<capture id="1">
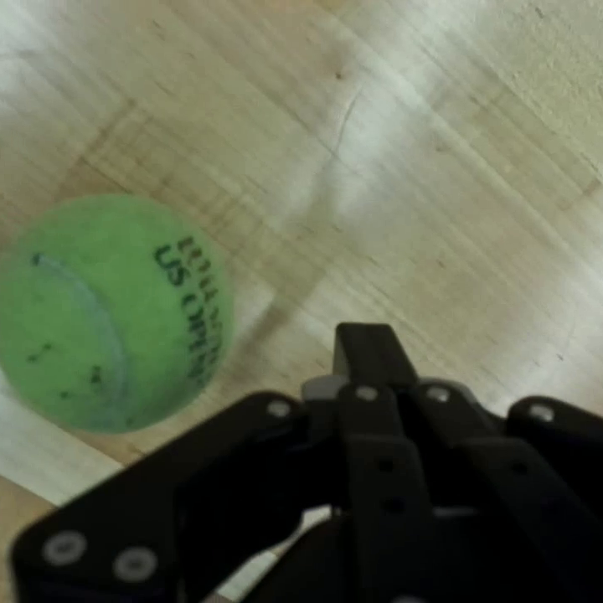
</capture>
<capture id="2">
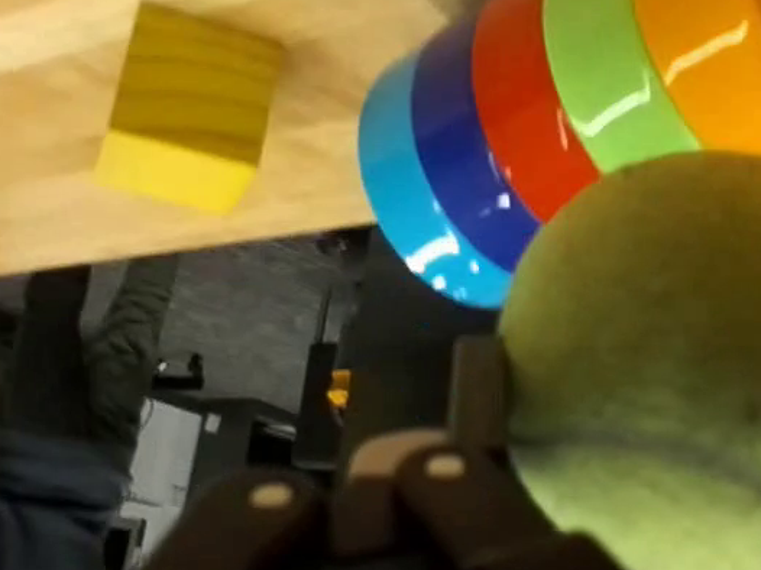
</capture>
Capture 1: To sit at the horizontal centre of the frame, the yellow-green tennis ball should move right.
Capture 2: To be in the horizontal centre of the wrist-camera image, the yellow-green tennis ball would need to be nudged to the left.
